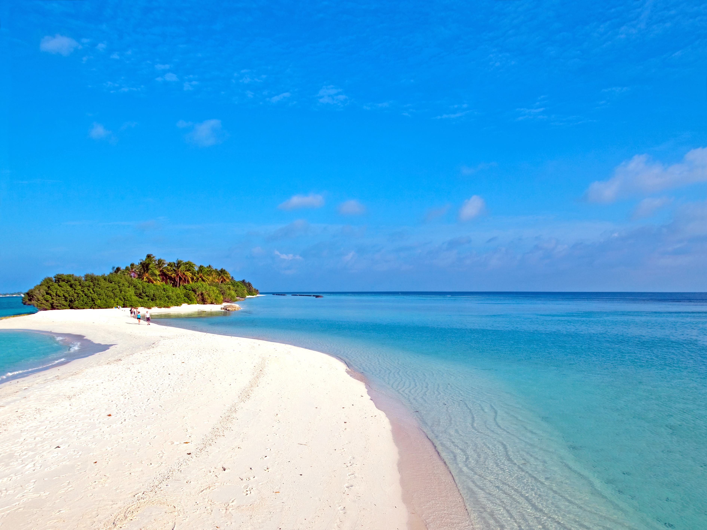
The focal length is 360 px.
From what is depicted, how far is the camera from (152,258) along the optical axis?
7262 centimetres

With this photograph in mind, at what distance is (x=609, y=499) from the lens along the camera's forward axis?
702 cm

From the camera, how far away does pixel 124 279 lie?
6059 centimetres

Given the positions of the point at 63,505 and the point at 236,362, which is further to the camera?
the point at 236,362

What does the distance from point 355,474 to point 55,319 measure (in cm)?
4502

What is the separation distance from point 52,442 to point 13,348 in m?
19.4

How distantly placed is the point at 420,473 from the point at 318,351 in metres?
15.9

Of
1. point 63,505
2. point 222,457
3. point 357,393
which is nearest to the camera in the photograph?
point 63,505

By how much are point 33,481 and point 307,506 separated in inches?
192

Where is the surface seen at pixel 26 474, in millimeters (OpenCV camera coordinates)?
(-5979, 3832, 6535)

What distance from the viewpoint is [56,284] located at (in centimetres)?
5141

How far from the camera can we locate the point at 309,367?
663 inches

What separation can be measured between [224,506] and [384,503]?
108 inches

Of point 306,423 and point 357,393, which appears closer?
point 306,423

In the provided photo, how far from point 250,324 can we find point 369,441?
117 feet

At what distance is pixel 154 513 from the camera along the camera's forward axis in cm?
550

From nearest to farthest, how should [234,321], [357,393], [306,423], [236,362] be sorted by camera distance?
[306,423]
[357,393]
[236,362]
[234,321]

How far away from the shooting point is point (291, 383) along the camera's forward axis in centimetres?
1376

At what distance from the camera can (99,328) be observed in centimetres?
3244

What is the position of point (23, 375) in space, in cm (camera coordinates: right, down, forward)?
(-1343, 449, 1452)

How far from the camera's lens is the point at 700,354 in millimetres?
22391

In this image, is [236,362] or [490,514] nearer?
[490,514]

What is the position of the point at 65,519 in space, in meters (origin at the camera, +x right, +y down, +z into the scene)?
(-4.25, 3.77, 5.28)
